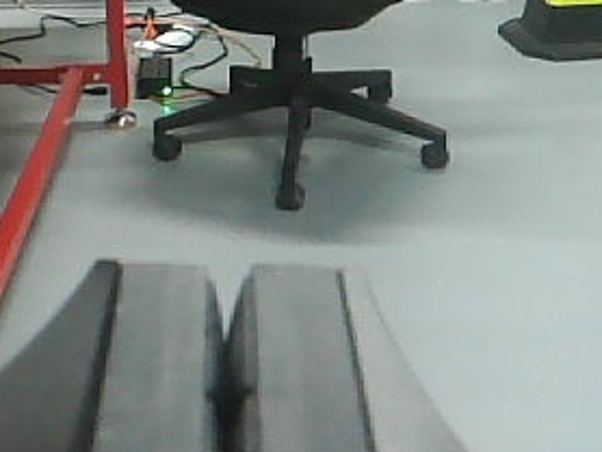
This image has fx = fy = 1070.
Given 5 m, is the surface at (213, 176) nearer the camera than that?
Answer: yes
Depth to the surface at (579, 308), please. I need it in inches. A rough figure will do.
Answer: 72 in from the camera.
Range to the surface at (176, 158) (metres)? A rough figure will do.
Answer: 2.31 m from the camera.
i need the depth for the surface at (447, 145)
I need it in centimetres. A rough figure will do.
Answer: Close to 239 cm.
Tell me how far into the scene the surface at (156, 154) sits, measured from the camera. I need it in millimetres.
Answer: Approximately 2303 mm.
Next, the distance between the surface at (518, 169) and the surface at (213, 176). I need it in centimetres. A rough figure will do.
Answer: My estimate is 64 cm.
